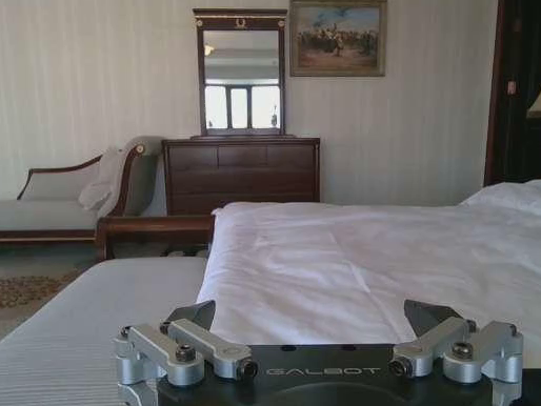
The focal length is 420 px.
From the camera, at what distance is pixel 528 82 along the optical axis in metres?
3.33

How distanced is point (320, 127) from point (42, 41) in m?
2.34

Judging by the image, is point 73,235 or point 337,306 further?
point 73,235

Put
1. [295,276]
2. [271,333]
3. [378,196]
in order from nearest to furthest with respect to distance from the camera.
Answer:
[271,333] → [295,276] → [378,196]

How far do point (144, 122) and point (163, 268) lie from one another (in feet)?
7.70

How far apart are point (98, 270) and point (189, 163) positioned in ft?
5.62

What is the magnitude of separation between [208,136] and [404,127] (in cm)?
168.5

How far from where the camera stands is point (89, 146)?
354.0 centimetres

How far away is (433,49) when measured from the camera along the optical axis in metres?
3.49

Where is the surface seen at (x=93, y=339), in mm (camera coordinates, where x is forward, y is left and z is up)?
(953, 404, -312)

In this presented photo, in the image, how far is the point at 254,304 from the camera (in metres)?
0.70

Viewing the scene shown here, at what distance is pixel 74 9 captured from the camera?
3372 millimetres

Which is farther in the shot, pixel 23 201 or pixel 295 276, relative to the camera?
pixel 23 201

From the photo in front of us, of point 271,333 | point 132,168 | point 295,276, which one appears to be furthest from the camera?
point 132,168

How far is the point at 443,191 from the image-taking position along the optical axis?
3674mm

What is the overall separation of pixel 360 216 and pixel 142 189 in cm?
218.5

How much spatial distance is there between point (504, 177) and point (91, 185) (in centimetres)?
339.8

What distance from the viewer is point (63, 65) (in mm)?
3435

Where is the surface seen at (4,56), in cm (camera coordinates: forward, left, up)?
(341.0, 211.6, 117.1)

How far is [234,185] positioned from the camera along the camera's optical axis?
10.240ft

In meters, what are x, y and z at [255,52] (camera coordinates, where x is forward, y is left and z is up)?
(3.414, 0.120, 1.229)

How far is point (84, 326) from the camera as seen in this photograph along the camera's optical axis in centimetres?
102.3

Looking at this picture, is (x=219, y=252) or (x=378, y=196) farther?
(x=378, y=196)
